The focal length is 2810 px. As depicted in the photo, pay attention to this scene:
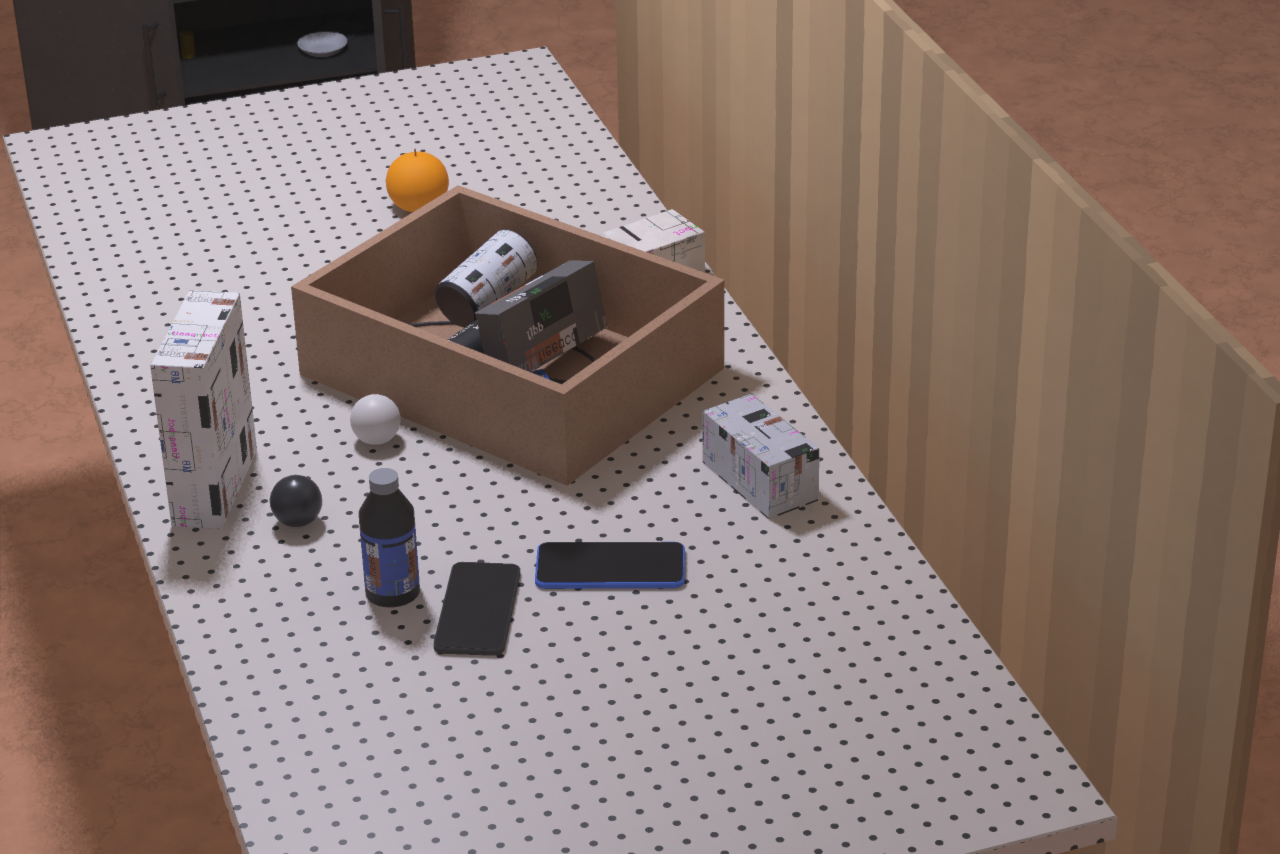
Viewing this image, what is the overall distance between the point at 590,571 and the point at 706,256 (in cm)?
100.9

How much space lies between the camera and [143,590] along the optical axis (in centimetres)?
407.9

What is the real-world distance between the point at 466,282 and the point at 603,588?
0.52 m

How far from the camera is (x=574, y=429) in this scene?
10.096 ft

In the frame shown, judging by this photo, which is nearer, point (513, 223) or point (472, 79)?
point (513, 223)

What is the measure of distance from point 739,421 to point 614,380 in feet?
0.49

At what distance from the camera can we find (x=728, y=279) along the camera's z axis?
3800mm

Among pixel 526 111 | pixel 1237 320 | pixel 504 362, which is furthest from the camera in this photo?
pixel 1237 320

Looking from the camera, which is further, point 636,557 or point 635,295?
point 635,295

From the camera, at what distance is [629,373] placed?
3.13m

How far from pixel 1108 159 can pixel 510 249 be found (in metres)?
2.09

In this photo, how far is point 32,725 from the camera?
12.546 ft

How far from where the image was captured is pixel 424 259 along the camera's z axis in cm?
341.0

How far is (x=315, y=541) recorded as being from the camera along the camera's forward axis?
302.2 centimetres

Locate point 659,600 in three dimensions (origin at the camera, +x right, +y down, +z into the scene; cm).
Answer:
(2.0, 18.0, 292.3)

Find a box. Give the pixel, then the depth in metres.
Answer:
(761, 456), 3.019 metres

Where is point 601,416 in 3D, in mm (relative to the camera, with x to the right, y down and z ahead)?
(-43, -12, 3114)

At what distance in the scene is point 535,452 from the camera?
311.0 cm
